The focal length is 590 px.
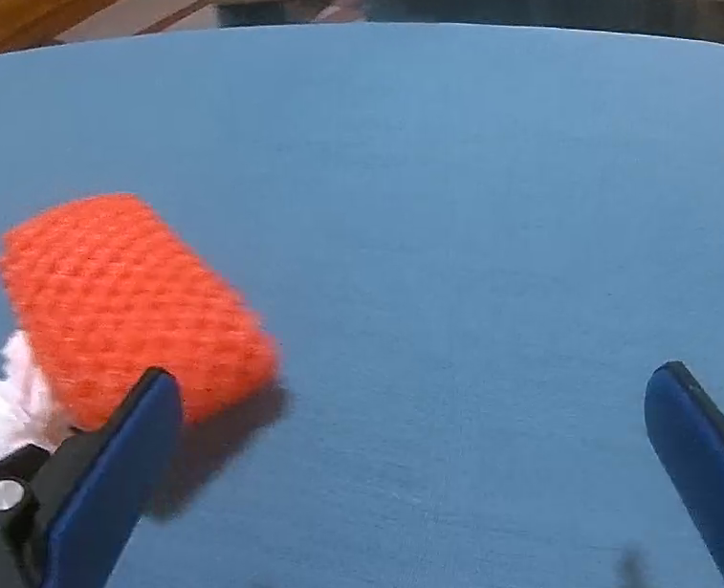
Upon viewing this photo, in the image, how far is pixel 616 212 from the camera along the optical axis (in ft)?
0.722

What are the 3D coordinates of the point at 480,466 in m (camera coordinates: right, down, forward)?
(0.034, 0.052, 0.168)

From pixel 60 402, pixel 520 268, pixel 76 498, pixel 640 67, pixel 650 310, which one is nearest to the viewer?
pixel 76 498

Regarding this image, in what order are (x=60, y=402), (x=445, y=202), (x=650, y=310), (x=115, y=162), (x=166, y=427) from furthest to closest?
(x=115, y=162) → (x=445, y=202) → (x=650, y=310) → (x=60, y=402) → (x=166, y=427)

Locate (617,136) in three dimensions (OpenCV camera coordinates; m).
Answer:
(0.120, -0.072, 0.250)

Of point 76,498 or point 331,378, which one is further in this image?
point 331,378

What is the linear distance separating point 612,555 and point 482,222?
5.50 inches

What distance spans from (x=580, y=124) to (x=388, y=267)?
0.399ft

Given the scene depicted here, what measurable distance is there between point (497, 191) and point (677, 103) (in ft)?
0.380

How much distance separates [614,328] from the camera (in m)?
0.187

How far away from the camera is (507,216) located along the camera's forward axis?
23.1 cm

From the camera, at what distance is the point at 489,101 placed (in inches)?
11.28

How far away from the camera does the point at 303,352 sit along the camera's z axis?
0.688 ft

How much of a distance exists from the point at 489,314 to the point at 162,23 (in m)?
2.144

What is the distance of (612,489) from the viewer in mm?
153

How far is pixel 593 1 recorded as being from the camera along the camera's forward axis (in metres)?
0.400

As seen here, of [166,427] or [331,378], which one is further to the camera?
[331,378]

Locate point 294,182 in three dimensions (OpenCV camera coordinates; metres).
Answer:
(-0.033, -0.052, 0.274)

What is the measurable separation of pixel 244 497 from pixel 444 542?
63 mm

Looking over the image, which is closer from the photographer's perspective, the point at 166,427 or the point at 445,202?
the point at 166,427

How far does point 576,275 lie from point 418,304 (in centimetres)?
5.9

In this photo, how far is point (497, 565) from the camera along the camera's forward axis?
5.80 inches

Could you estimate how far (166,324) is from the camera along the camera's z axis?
17.8 centimetres
